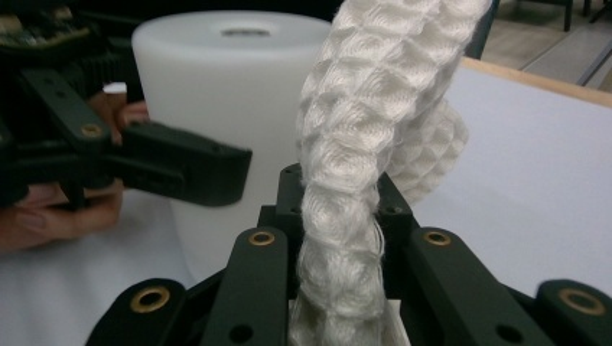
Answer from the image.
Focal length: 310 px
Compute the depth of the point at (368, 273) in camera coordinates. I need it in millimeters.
70 mm
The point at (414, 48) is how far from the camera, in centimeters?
7.1 cm
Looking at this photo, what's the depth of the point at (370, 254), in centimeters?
7.1 cm
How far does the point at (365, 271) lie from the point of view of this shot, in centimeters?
7.0 cm
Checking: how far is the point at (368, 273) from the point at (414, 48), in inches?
2.0 in
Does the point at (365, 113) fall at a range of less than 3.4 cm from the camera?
no
